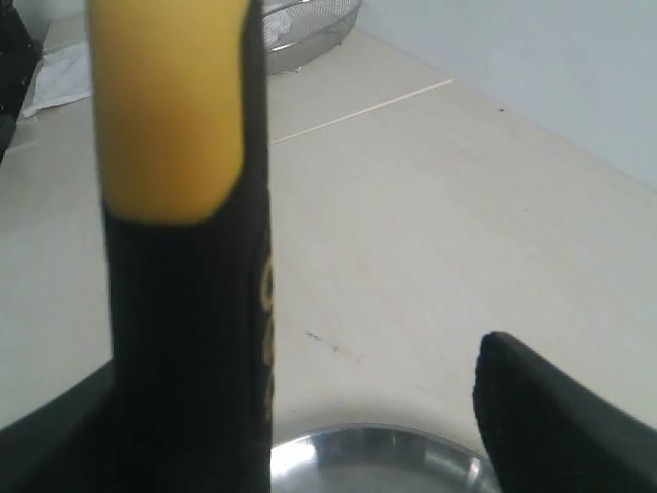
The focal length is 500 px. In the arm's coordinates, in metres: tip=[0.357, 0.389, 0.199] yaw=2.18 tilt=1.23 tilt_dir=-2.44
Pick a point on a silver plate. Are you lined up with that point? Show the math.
Silver plate: pixel (363, 457)
Going straight down, the gripper lands: below the image
Offset right in the image: about -0.027 m
Offset up in the image: about 0.090 m
Image right, in the arm's axes = (cos(yaw), sin(yaw)) = (cos(2.18), sin(2.18)) = (-0.572, 0.820)
Image up, in the arm's axes = (-sin(yaw), cos(yaw)) = (-0.820, -0.572)
Move = offset right * image right + offset up * image up = -0.027 * (-0.572, 0.820) + 0.090 * (-0.820, -0.572) = (-0.058, -0.074) m
New position = tip + move = (0.357, 0.389) + (-0.058, -0.074) = (0.299, 0.315) m
Length of the move = sqrt((-0.058)^2 + (-0.074)^2) = 0.094 m
Lined up (within 0.02 m)? 0.094 >= 0.02, so no
